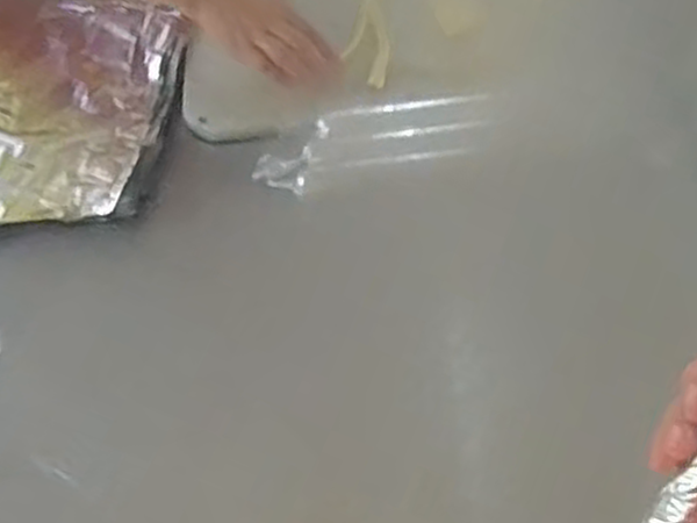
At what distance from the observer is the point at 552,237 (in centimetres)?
80.4

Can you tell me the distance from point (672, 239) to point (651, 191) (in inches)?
2.03

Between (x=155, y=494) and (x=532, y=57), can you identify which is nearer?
(x=155, y=494)

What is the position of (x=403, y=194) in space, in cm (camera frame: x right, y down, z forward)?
(5.5, -6.2, 80.9)

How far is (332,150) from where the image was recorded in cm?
85.0

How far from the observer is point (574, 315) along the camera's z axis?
2.637ft

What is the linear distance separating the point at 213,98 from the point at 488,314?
34.6 centimetres

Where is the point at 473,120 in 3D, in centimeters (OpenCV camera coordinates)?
(12.5, -13.8, 83.4)

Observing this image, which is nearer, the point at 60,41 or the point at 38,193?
the point at 38,193

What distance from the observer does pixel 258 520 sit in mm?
732

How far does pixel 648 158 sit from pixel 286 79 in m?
0.363

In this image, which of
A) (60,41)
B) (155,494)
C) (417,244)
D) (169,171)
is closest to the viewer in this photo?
(155,494)

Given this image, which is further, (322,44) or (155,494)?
(322,44)

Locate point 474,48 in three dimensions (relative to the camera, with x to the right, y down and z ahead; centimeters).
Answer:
(13.1, -21.7, 86.9)

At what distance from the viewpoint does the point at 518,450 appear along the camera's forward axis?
80.1 cm

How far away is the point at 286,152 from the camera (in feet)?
2.801

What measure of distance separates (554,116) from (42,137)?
0.501 metres

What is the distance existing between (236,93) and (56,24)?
0.268 m

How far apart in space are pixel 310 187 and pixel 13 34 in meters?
0.413

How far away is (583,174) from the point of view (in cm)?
80.4

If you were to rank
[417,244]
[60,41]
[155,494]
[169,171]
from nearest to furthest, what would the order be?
1. [155,494]
2. [417,244]
3. [169,171]
4. [60,41]

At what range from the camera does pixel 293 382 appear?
77.1cm

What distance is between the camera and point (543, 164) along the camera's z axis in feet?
2.656
